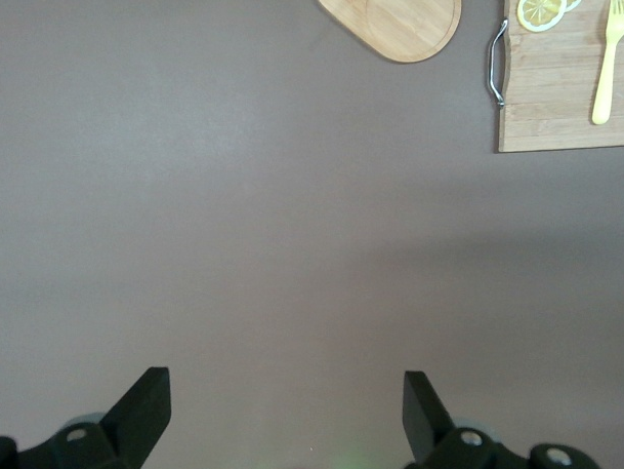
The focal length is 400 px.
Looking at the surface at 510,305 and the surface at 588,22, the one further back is the surface at 510,305.
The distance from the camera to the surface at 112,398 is 26 inches.
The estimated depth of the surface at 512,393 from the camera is 26 inches.
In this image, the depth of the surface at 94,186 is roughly 24 inches.
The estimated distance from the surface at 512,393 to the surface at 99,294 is 27 inches.
